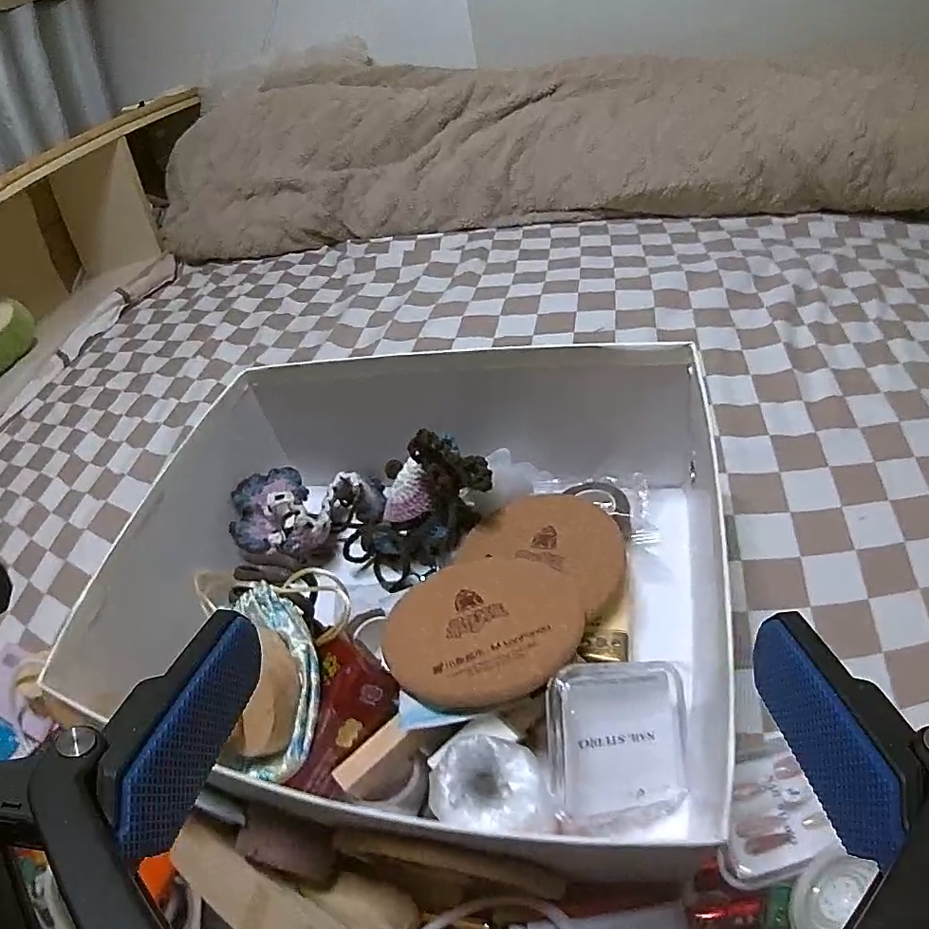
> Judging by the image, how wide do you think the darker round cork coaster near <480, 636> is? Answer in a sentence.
In reality, the darker round cork coaster near <480, 636> is 9.5 centimetres wide.
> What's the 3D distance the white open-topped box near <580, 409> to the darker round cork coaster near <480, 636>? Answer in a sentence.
The straight-line distance between the white open-topped box near <580, 409> and the darker round cork coaster near <480, 636> is 15.9 centimetres.
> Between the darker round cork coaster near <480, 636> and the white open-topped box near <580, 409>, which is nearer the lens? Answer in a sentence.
In the comparison between the white open-topped box near <580, 409> and the darker round cork coaster near <480, 636>, the closer to the camera is the darker round cork coaster.
